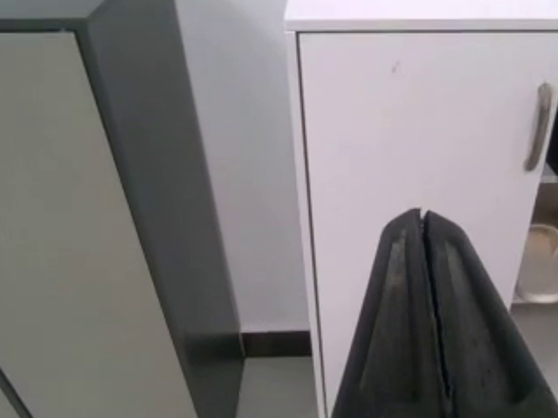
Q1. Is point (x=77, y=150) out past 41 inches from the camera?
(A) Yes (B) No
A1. B

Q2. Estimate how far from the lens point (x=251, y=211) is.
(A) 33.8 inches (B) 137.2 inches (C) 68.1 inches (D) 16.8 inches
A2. A

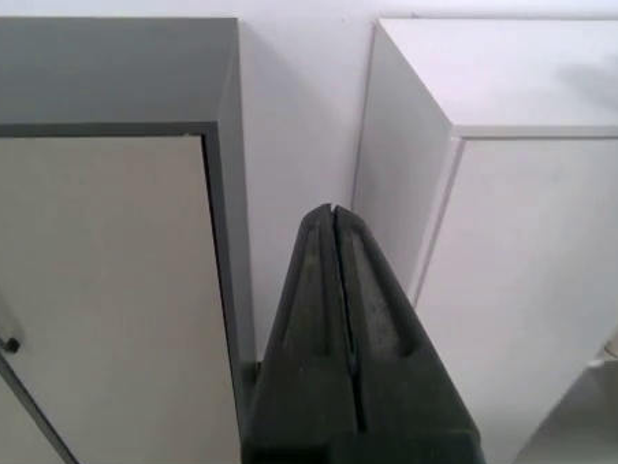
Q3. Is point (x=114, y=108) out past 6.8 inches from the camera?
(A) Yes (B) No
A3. A

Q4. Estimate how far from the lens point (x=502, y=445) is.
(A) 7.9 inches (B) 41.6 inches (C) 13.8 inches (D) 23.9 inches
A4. D

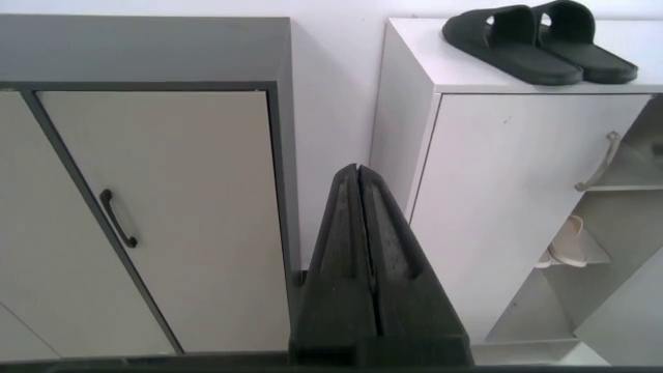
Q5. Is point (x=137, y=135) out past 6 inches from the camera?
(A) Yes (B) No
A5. A

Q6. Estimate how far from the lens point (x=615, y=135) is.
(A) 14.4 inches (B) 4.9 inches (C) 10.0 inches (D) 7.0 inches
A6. A

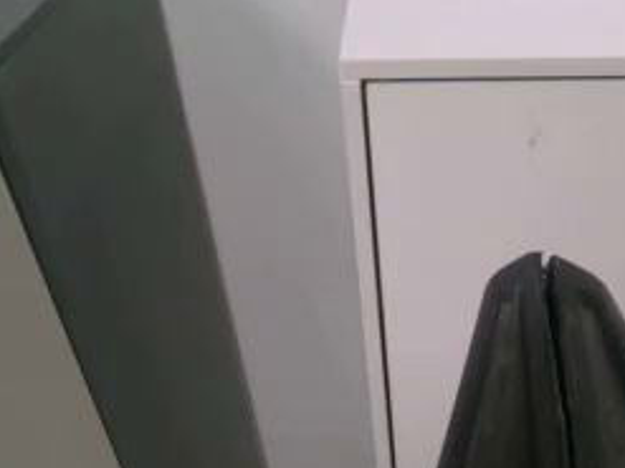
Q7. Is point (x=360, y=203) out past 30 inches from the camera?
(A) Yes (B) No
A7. B

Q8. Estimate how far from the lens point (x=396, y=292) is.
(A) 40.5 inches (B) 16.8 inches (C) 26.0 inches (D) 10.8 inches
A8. B

